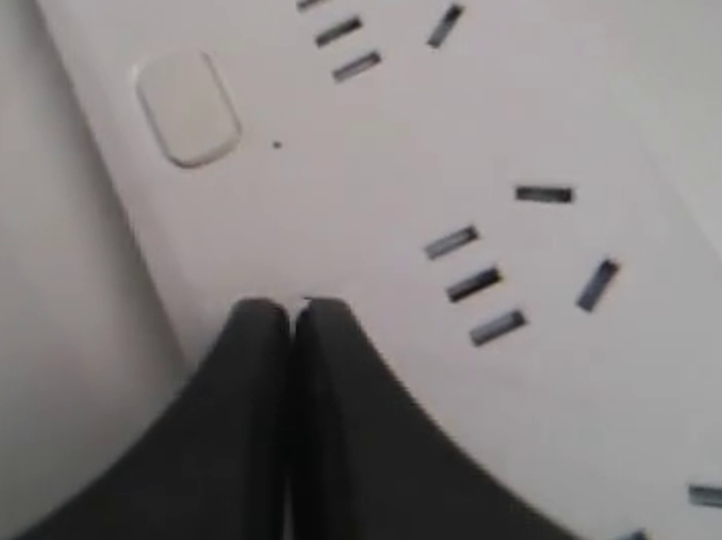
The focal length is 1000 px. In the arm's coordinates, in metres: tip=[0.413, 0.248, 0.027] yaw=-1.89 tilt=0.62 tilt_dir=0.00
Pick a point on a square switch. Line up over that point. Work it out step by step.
Square switch: at (188, 104)
Going straight down, the gripper lands at: (342, 413)
Gap right in the picture ~ -0.020 m
Gap up in the picture ~ 0.046 m
Picture right, in the arm's axes = (cos(yaw), sin(yaw)) = (cos(-1.89), sin(-1.89)) = (-0.314, -0.949)
Picture up, in the arm's axes = (-sin(yaw), cos(yaw)) = (0.949, -0.314)
Move = gap right * picture right + gap up * picture up = -0.020 * (-0.314, -0.949) + 0.046 * (0.949, -0.314) = (0.050, 0.005) m
New position = tip + move = (0.413, 0.248) + (0.050, 0.005) = (0.463, 0.253) m
Distance to move = sqrt(0.050**2 + 0.005**2) = 0.050 m
Lined up before the move (within 0.02 m)? 0.050 >= 0.02, so no
